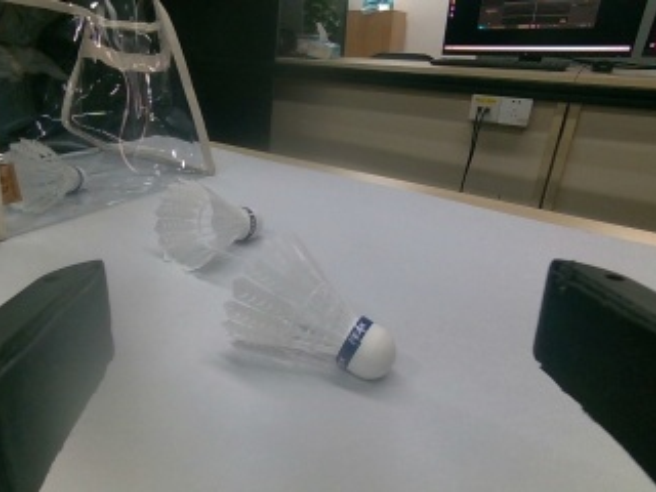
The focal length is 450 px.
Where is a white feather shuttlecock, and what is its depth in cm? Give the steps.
Position in the image: (48, 179)
Edge pixels: (4, 157), (61, 197)
Size in pixels = √((61 − 4)² + (197 − 157)²) = 70 px
Physical size ≈ 5.4 cm
Distance = focal length × physical size ÷ size in pixels = 450 × 5.4 ÷ 70 = 34.7 cm
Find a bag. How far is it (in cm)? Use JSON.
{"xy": [52, 128], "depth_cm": 37.5}
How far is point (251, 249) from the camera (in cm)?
34.2
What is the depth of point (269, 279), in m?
0.23
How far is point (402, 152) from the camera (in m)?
1.40
